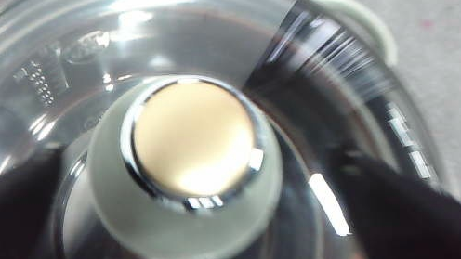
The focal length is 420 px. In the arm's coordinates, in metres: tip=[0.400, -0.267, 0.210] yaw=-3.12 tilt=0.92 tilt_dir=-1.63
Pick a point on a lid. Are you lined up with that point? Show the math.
Lid: pixel (196, 93)
Where the gripper would land if it went straight down: (197, 157)
Gap right in the picture ≈ 0.000 m
Gap up in the picture ≈ 0.022 m
Picture right, in the arm's axes = (cos(yaw), sin(yaw)) = (cos(-3.12), sin(-3.12)) = (-1.000, -0.022)
Picture up, in the arm's axes = (-sin(yaw), cos(yaw)) = (0.022, -1.000)
Move = gap right × picture right + gap up × picture up = 0.000 × (-1.000, -0.022) + 0.022 × (0.022, -1.000) = (0.000, -0.022) m
New position = tip + move = (0.400, -0.267) + (0.000, -0.022) = (0.400, -0.289) m
Length of the move = √(0.000² + (-0.022)²) = 0.022 m
Lined up (within 0.02 m)? 0.022 ≥ 0.02, so no
